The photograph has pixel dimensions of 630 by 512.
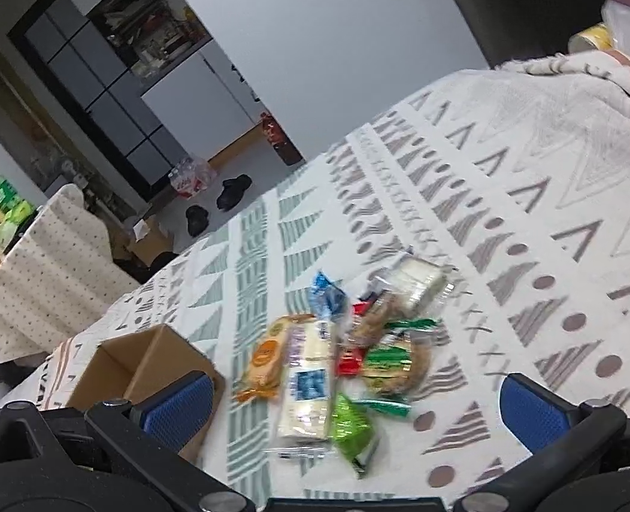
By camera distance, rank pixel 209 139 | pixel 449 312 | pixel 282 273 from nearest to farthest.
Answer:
pixel 449 312 < pixel 282 273 < pixel 209 139

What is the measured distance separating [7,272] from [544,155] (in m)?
1.153

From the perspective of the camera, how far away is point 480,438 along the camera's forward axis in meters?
0.250

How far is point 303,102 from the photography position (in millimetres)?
1603

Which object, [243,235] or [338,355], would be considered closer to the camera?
[338,355]

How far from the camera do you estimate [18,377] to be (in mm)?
1462

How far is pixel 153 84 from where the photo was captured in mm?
2600

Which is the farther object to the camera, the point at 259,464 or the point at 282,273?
the point at 282,273

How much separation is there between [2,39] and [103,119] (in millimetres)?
1200

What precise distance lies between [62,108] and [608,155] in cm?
372.2

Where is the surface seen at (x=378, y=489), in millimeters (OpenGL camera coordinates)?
(40, -155, -267)

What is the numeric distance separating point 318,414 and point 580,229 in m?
0.251

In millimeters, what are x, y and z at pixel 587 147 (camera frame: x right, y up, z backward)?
(246, 102, -344)

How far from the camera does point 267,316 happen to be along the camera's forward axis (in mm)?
508

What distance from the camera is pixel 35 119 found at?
2934 mm

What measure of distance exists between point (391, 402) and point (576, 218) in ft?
0.686

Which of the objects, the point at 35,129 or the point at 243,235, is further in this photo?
the point at 35,129

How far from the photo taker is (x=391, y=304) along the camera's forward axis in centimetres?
34.9

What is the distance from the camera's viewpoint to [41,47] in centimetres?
274.4

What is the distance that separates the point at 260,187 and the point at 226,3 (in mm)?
992

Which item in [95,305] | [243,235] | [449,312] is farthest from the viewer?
[95,305]

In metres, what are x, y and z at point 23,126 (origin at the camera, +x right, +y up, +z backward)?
(-2.331, 1.026, -2.879)

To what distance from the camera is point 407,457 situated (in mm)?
272
